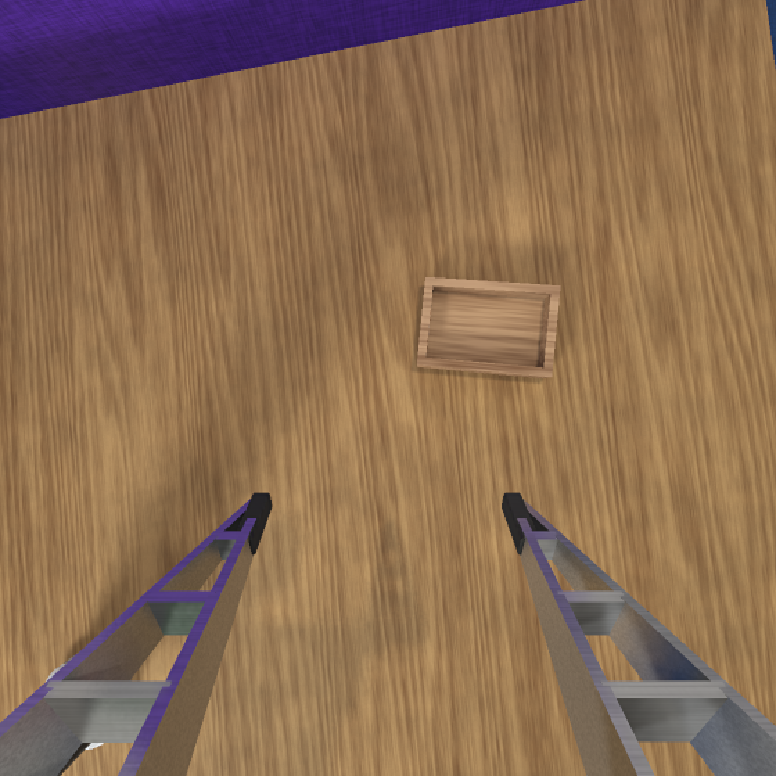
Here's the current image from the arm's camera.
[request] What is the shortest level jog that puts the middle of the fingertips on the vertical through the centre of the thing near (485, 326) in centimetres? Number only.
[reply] 12
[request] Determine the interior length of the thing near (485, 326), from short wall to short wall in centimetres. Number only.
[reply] 11
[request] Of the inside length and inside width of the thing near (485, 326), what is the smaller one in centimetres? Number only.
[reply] 7
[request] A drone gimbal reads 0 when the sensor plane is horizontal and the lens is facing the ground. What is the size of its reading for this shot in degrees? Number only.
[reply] 6
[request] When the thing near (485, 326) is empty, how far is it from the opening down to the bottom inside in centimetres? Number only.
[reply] 2
